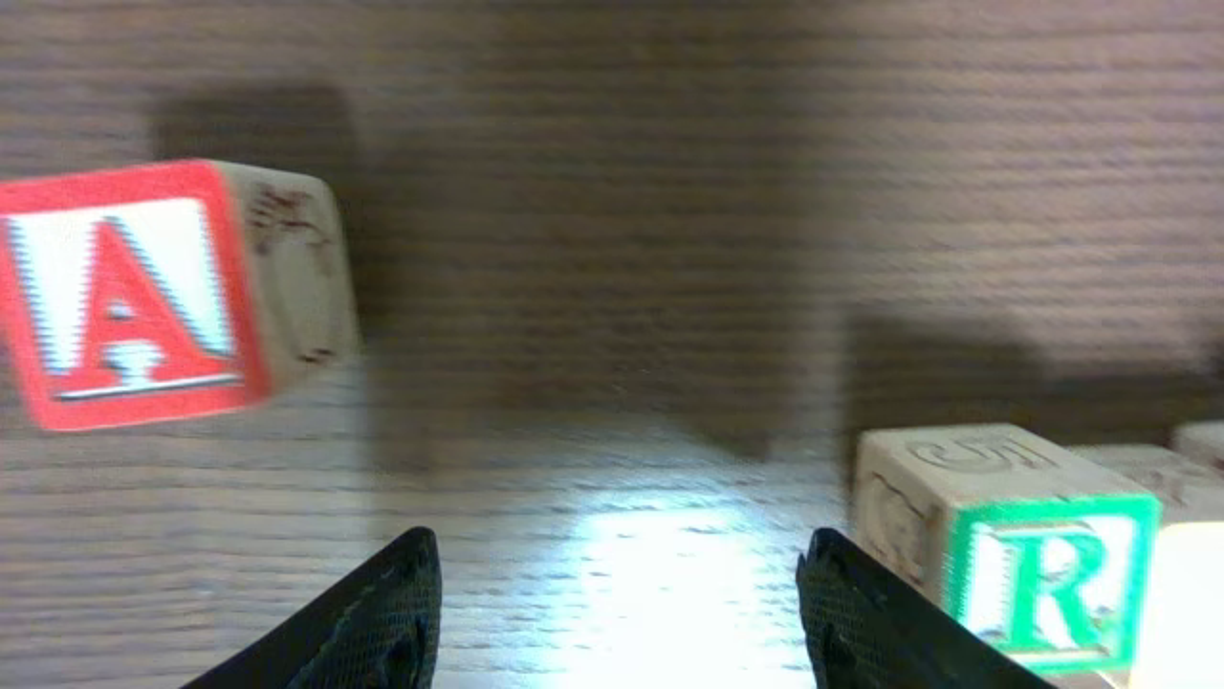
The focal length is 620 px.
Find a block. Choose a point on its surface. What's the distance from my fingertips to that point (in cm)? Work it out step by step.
Where the fingertips would meet: at (610, 565), depth: about 9.5 cm
Block: at (176, 286), depth: about 7.4 cm
Ahead = object depth - fingertip depth = 7.4 - 9.5 = -2.1 cm
Right of the fingertips: about -5.2 cm
Down from the fingertips: about -4.1 cm
Total distance = sqrt(ahead^2 + right^2 + down^2) = sqrt((-2.1)^2 + (-5.2)^2 + (-4.1)^2) = 6.9 cm
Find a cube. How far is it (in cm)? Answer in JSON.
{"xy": [1175, 653], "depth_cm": 9.1}
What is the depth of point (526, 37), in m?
0.099
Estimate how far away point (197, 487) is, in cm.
11.0
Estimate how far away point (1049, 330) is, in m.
0.112
